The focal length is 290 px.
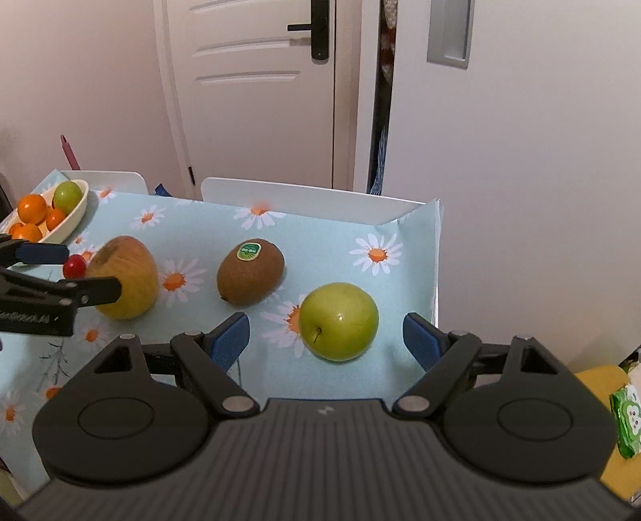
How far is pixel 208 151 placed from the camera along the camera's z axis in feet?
4.371

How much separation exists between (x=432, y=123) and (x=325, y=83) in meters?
0.859

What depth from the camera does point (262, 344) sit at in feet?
0.709

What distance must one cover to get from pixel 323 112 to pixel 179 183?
873 mm

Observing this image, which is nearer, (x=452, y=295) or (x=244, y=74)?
(x=452, y=295)

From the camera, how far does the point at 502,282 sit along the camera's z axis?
418mm

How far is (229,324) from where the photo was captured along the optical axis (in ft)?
0.373

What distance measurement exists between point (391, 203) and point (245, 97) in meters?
1.071

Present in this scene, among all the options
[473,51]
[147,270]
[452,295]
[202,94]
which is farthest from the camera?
[202,94]

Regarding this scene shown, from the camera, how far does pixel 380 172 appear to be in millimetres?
363

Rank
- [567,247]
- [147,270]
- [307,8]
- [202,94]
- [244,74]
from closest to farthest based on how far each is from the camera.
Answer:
[147,270], [567,247], [307,8], [244,74], [202,94]

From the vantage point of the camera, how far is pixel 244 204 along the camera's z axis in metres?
0.341

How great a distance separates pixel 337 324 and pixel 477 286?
1.159 ft

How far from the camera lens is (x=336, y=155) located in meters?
1.201

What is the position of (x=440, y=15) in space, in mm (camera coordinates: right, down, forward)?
(118, -234, 219)

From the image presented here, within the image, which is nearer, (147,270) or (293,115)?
(147,270)

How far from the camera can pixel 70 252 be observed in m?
0.288

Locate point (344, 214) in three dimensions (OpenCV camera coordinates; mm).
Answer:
(22, -34, 317)

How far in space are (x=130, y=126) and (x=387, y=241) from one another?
125.2cm

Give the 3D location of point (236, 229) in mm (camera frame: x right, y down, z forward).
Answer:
(-95, -18, 317)

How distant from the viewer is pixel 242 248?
0.243 metres

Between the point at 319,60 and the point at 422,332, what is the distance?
110.5 centimetres
